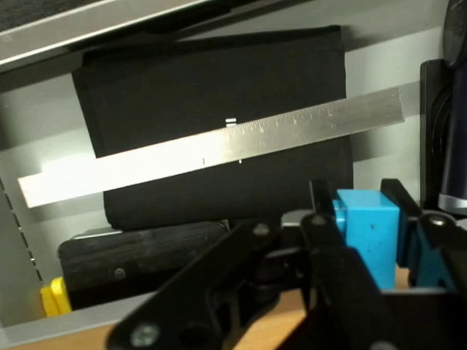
Q1. How wide should I open the fingers to get around the metal ruler? Report lengths in inches.
A1. roughly 1.1 inches

Q2. Which one is more distant from the lens: the metal ruler or the blue building block?
A2. the metal ruler

Q3. What would the metal ruler measure tip to tip? Report lengths in inches.
A3. roughly 12.0 inches

